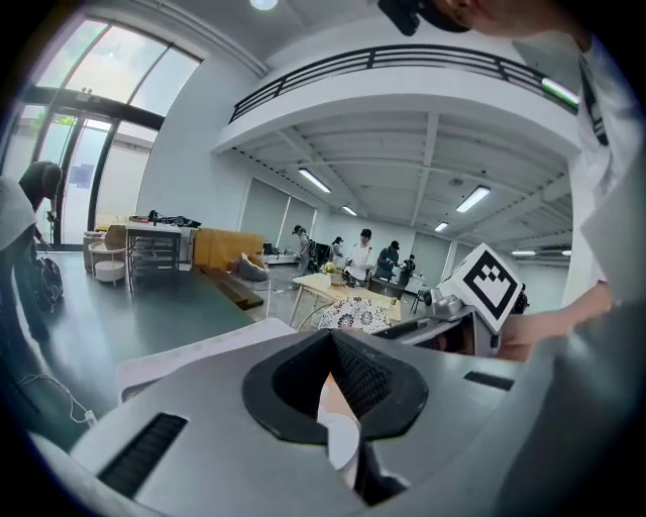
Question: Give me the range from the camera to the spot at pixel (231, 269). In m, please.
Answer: Approximately 3.23 m

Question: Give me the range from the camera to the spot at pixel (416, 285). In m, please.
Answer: Approximately 4.92 m

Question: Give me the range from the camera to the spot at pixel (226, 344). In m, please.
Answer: Approximately 0.40 m

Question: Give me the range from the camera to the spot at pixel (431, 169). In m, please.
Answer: Approximately 1.63 m

